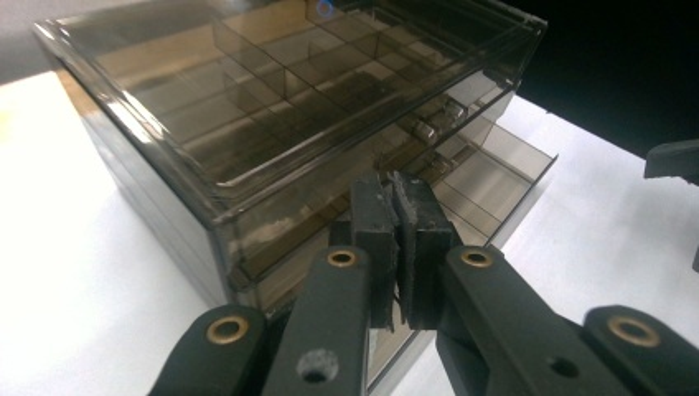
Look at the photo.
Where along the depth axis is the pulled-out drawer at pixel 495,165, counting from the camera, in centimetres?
28.4 centimetres
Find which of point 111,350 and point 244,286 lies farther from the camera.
point 111,350
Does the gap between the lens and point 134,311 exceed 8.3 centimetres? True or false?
true
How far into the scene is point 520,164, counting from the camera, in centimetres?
27.2 centimetres
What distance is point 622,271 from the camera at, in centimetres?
23.8 centimetres
